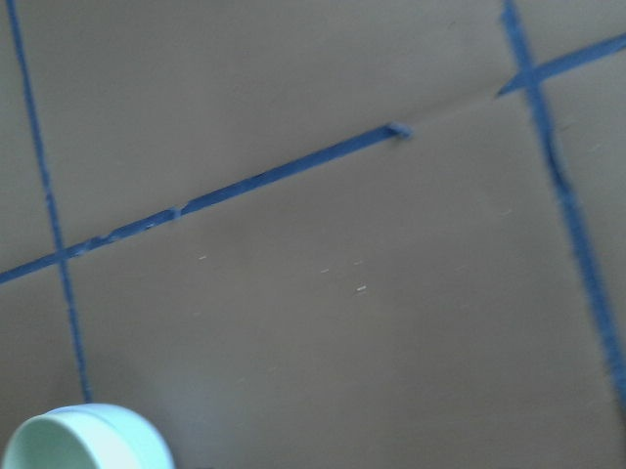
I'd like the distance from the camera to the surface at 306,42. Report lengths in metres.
0.336
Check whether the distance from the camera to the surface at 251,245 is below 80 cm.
Yes
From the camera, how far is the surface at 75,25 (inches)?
16.1
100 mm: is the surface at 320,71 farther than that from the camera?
Yes
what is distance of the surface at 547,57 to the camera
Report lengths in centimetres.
28.5
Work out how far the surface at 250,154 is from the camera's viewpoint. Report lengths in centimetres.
34.9
